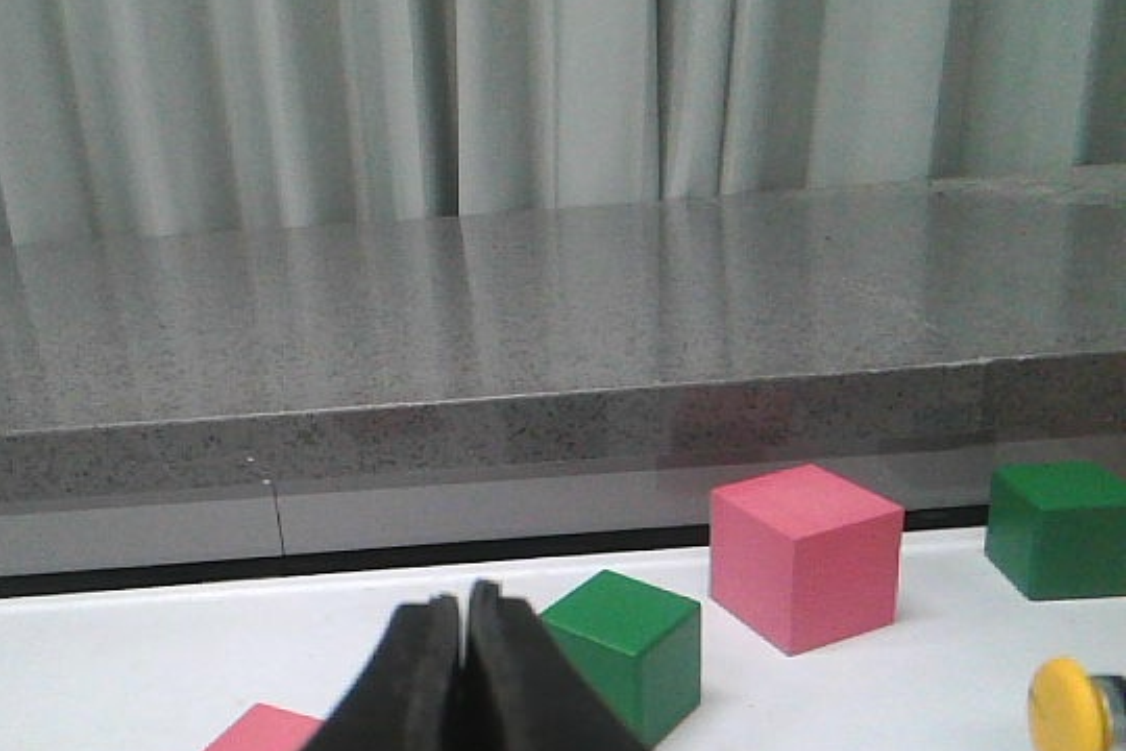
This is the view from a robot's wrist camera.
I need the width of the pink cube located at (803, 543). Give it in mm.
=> 81 millimeters
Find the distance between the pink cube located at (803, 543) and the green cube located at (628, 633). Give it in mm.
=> 96 millimeters
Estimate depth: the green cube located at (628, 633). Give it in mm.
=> 397 millimeters
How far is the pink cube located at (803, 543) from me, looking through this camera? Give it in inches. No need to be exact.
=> 17 inches
